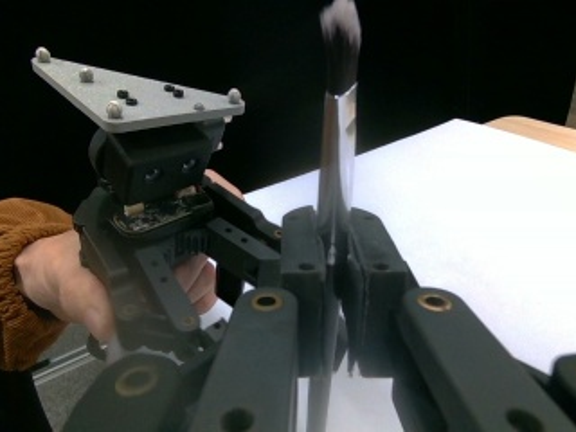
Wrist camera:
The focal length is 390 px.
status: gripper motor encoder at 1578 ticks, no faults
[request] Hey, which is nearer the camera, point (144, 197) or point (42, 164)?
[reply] Pretty sure it's point (144, 197).
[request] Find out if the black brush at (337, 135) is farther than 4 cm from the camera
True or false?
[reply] true
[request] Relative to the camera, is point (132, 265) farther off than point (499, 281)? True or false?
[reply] false
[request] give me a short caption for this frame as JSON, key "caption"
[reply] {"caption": "A black gripper holds a brush upright while a person holds a second gripper beside a white surface"}
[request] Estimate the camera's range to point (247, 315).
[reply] 6.6 cm.
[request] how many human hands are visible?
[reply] One
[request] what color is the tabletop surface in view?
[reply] Mostly white
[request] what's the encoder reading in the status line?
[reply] 1578 ticks
